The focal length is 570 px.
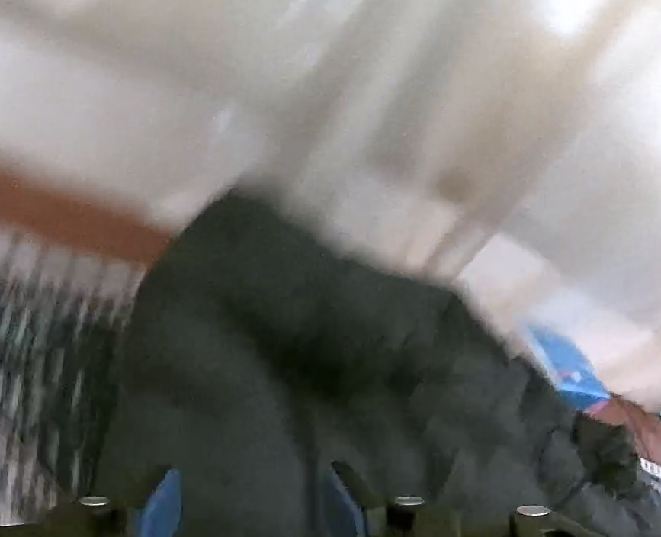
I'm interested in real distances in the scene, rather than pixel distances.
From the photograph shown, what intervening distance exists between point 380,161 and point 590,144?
0.203 meters

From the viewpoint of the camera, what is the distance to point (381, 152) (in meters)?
0.462

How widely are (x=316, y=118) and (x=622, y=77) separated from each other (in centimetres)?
27.2

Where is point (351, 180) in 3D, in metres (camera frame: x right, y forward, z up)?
(0.018, 0.477, 0.074)

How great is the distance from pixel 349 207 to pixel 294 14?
0.592 feet

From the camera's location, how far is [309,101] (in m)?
0.421

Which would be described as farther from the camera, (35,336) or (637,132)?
(637,132)

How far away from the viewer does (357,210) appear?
50.0 cm

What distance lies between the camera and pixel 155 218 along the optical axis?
0.470 m

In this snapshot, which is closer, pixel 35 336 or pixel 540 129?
pixel 35 336

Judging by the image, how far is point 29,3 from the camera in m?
0.326

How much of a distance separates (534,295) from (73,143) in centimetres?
50.2

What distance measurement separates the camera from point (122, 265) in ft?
1.350

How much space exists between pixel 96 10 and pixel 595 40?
0.377 m

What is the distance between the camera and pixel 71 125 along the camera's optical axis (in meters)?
0.399

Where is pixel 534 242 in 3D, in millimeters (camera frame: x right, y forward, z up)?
(214, 569, 31)

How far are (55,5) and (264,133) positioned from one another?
7.34 inches

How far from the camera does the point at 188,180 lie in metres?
0.451

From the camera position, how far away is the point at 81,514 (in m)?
0.085

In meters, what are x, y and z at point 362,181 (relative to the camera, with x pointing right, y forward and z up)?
(0.028, 0.479, 0.073)
